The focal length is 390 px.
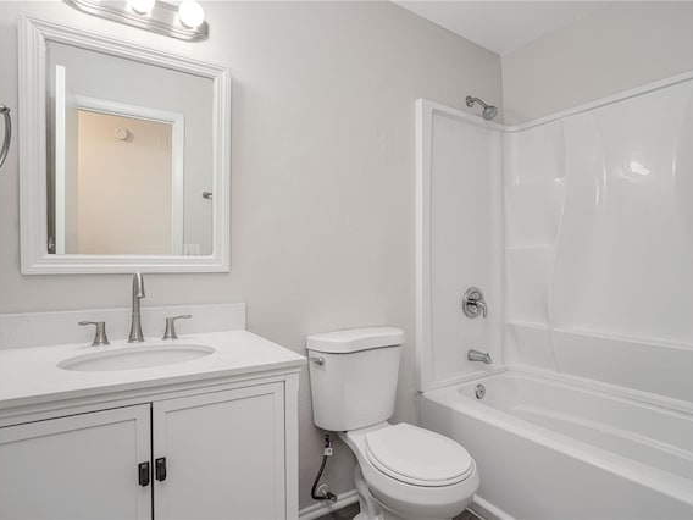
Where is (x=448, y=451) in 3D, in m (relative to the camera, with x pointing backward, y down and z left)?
(-1.43, 0.70, -0.37)

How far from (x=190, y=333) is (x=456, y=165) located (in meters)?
1.67

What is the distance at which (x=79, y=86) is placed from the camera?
4.44 feet

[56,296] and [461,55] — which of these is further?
[461,55]

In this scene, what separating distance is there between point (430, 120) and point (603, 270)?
3.98ft

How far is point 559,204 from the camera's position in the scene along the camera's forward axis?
2190 millimetres

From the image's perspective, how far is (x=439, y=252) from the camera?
2.19m

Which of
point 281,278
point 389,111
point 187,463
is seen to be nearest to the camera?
point 187,463

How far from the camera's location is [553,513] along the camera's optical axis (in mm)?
1448

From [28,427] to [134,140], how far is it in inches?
38.6

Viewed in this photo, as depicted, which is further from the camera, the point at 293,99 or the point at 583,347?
the point at 583,347

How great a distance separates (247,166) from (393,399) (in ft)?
3.93

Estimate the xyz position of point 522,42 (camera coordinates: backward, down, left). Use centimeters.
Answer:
(-239, -134, -109)

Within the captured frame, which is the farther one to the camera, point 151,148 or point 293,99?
point 293,99

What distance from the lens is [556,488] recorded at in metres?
1.43

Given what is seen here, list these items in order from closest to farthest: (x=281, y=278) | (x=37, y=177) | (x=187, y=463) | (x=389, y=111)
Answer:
(x=187, y=463), (x=37, y=177), (x=281, y=278), (x=389, y=111)

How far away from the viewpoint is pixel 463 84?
7.67 ft

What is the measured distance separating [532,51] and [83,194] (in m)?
2.51

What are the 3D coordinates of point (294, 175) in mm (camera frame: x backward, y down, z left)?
(-1727, -371, 225)

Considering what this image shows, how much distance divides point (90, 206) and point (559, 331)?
7.46 ft

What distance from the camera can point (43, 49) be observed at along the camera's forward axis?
1283 mm

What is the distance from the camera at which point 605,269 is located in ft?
6.59

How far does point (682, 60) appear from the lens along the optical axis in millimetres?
1772
